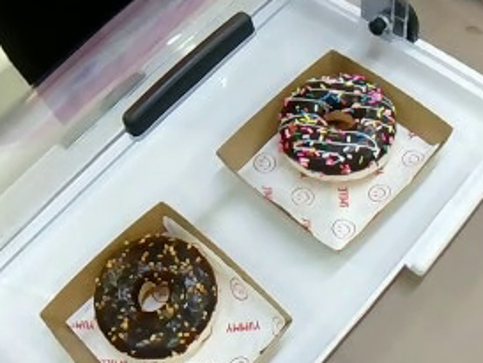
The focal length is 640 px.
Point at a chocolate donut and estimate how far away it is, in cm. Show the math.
Pixel: (156, 262)
Edges: (94, 296), (216, 296)
Span in pixels = 216 − 94 = 122 px
Actual span ≈ 9.1 cm
Distance = focal length × actual span ÷ span in pixels = 640 × 9.1 ÷ 122 = 47.7 cm
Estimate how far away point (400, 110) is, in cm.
50.7
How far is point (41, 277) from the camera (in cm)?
50.1
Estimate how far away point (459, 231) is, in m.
0.479
